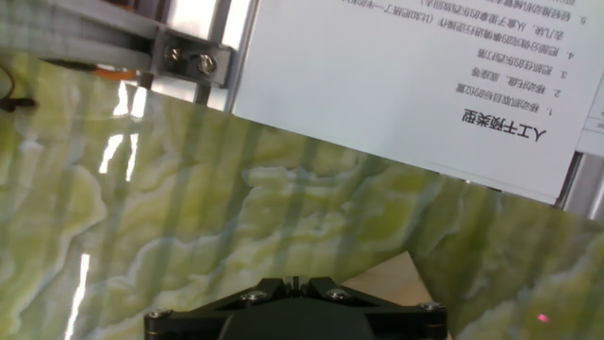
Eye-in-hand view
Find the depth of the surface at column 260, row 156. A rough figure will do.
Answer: 28 centimeters
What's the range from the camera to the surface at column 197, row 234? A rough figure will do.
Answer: 29 centimeters
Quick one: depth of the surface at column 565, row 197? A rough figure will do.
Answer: 27 centimeters
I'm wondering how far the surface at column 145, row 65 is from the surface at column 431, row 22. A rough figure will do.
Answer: 17 centimeters
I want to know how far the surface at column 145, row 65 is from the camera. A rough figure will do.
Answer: 24 centimeters
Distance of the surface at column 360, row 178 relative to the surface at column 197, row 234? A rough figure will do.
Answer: 12 centimeters
